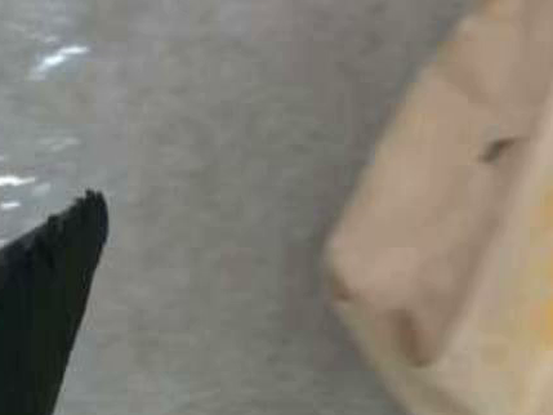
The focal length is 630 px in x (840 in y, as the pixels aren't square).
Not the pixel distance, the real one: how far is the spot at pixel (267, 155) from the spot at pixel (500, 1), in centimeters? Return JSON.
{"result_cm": 11.7}
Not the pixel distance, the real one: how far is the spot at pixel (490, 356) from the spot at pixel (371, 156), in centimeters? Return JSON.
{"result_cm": 11.1}
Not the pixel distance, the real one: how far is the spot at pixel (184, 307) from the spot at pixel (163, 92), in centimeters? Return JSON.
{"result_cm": 8.1}
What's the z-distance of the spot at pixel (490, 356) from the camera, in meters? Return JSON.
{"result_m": 0.198}
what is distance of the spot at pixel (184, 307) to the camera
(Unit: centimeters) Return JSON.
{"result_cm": 30.1}
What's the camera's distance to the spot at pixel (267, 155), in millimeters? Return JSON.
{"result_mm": 302}
